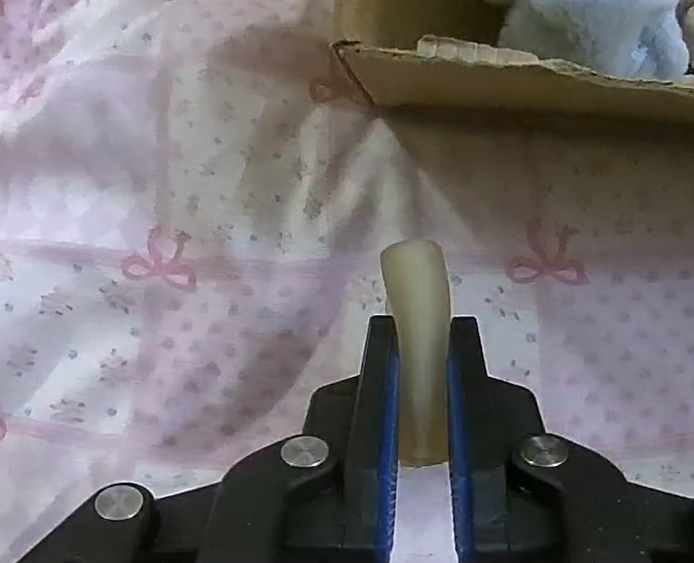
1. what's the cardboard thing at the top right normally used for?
a cardboard box is normally used for storing or carrying things.
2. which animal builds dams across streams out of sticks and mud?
a beaver
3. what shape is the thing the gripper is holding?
long and narrow, a bit wider at the top
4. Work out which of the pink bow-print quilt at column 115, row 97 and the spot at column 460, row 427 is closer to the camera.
The spot at column 460, row 427.
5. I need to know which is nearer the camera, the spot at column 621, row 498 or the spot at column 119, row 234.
The spot at column 621, row 498.
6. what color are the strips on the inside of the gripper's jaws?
the strips on the inside of the jaws are blue.
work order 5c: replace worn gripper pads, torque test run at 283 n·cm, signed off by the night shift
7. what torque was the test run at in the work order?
283 n·cm
